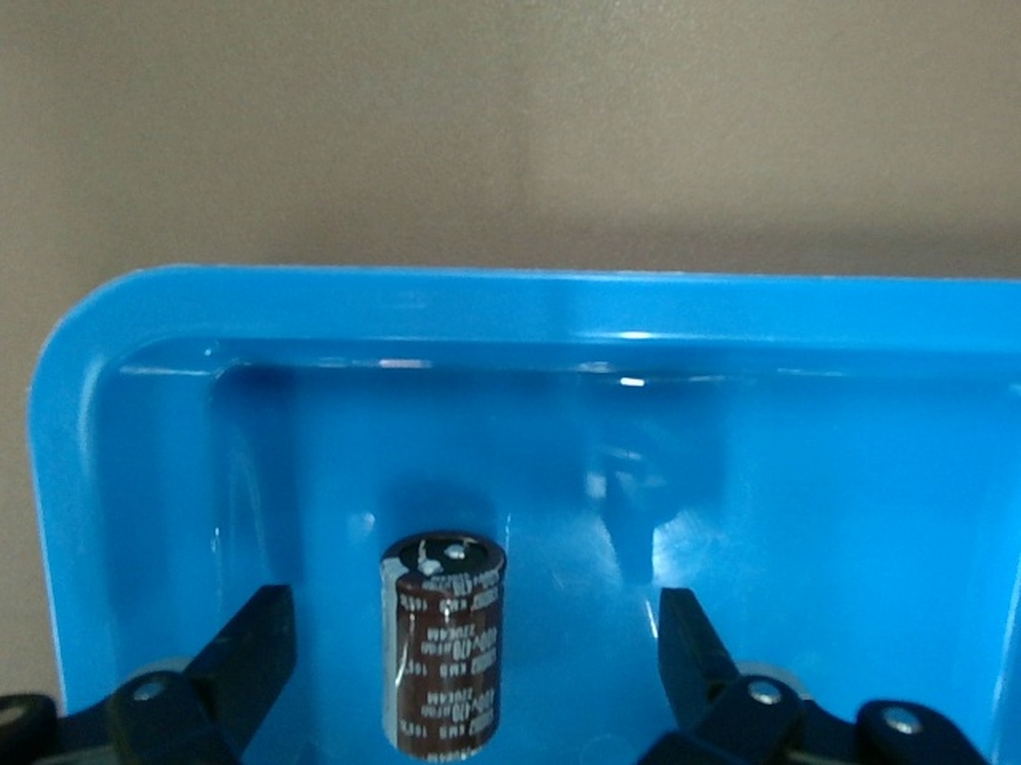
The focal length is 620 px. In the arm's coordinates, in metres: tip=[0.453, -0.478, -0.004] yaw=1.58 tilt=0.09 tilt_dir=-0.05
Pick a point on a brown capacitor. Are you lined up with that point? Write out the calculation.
Brown capacitor: pixel (449, 671)
Where the gripper would land: (476, 622)
Error right in the image: about -0.005 m
Error up in the image: about 0.002 m
Image right, in the arm's axes = (cos(yaw), sin(yaw)) = (cos(1.58), sin(1.58)) = (-0.009, 1.000)
Image up, in the arm's axes = (-sin(yaw), cos(yaw)) = (-1.000, -0.009)
Move = error right * image right + error up * image up = -0.005 * (-0.009, 1.000) + 0.002 * (-1.000, -0.009) = (-0.002, -0.005) m
New position = tip + move = (0.453, -0.478) + (-0.002, -0.005) = (0.451, -0.483) m
Length of the move = sqrt((-0.002)^2 + (-0.005)^2) = 0.005 m
Lined up (within 0.02 m)? 0.005 < 0.02, so yes
